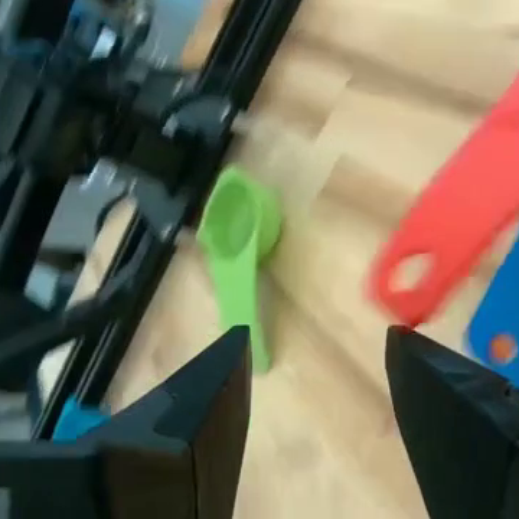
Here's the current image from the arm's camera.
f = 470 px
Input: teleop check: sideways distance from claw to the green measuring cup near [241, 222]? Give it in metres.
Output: Left by 0.038 m
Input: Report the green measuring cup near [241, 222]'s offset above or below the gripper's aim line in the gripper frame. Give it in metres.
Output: Down by 0.031 m
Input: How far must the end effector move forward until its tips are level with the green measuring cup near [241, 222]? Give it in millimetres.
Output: 214 mm
